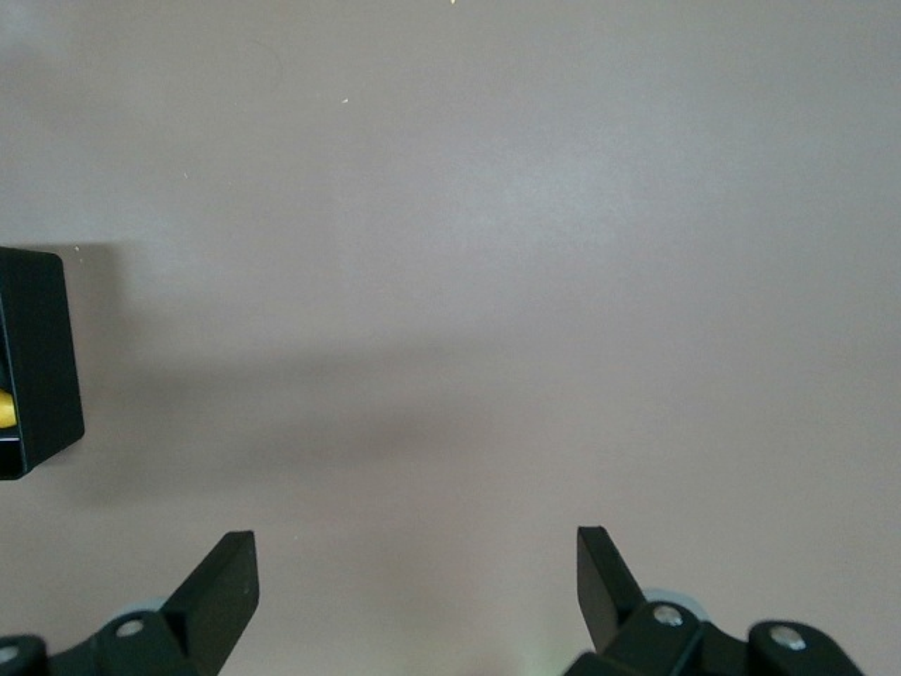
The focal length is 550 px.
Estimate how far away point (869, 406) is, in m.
0.621
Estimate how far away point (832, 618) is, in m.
0.662
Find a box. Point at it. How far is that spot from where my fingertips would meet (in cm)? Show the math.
Where the fingertips would meet: pixel (418, 538), depth ≈ 16.4 cm
Box: pixel (35, 359), depth ≈ 56.1 cm
Forward = object depth - fingertip depth = 56.1 - 16.4 = 39.7 cm
Right of the fingertips ≈ -42.4 cm
Down from the fingertips ≈ -3.9 cm
Total distance = √(forward² + right² + down²) = √(39.7² + (-42.4)² + (-3.9)²) = 58.2 cm
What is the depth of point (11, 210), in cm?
61.4
